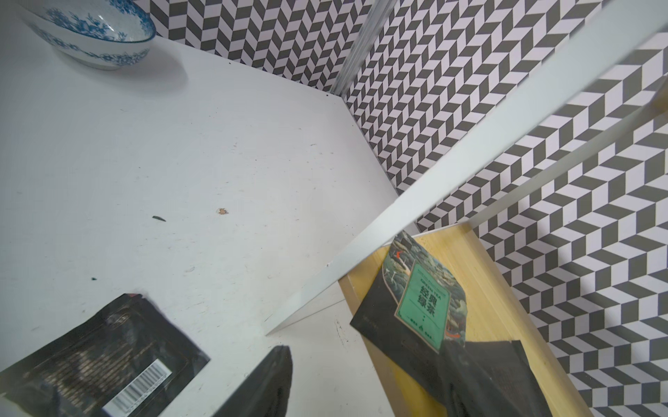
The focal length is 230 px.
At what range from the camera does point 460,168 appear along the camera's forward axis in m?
0.085

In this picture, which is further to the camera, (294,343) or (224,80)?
(224,80)

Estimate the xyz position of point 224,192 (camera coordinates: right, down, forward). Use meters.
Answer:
(-0.171, -0.032, 0.313)

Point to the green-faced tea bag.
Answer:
(423,303)

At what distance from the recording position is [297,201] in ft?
1.251

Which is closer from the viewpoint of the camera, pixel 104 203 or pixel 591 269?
pixel 104 203

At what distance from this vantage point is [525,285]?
416 mm

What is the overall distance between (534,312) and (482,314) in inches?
13.19

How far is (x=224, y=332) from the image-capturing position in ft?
0.757

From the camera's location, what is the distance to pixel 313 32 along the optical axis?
1.702 feet

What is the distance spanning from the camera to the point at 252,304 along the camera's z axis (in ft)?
0.850

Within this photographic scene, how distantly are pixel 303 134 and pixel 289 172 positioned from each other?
13.2 centimetres

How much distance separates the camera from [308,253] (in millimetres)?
339

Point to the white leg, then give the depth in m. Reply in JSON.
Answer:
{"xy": [469, 145], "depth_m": 0.082}

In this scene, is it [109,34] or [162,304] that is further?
[109,34]

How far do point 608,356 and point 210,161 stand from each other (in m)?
0.638

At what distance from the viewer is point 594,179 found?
0.336 metres

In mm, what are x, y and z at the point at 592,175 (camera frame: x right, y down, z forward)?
(349, -59, 337)

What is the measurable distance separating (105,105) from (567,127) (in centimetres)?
62.6
